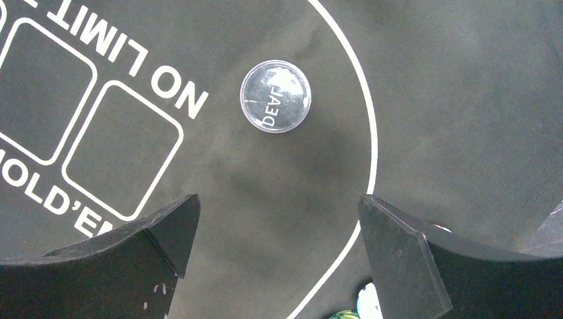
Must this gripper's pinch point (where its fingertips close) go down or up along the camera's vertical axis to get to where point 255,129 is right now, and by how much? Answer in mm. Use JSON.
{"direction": "up", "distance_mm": 43}

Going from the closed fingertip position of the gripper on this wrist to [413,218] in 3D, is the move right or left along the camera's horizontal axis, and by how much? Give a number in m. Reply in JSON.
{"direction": "right", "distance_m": 0.050}

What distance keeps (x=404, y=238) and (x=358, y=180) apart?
0.389ft

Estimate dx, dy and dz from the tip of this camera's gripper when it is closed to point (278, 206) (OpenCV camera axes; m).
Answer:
(-0.001, 0.014, 0.070)

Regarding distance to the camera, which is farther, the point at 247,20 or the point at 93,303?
the point at 247,20

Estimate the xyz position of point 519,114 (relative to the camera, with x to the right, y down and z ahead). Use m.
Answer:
(0.161, -0.032, 0.192)

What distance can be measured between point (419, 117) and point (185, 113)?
0.167 m

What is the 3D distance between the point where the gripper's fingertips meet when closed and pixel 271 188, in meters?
0.068

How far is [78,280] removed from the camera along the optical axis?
61mm

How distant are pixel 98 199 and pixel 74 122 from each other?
62 mm

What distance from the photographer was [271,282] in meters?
0.231

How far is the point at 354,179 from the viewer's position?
21.0 centimetres

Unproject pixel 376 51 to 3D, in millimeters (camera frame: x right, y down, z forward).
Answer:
(64, -75, 193)

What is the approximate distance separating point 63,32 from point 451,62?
27.5 centimetres

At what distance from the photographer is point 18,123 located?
22.5 centimetres

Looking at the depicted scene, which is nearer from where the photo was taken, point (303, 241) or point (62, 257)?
point (62, 257)

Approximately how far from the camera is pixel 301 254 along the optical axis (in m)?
0.224

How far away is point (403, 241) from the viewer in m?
0.094

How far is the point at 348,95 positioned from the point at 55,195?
0.245m

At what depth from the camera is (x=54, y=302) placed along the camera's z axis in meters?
0.056

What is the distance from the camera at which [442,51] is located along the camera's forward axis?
0.622 ft

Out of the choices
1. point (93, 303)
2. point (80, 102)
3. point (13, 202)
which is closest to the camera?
point (93, 303)

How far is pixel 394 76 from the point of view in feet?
0.640

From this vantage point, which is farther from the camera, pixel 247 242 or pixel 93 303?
pixel 247 242

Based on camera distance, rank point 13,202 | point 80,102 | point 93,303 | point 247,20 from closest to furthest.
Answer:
point 93,303 < point 247,20 < point 80,102 < point 13,202

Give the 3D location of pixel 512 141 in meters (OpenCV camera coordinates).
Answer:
(0.158, -0.014, 0.196)

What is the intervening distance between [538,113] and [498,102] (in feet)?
0.089
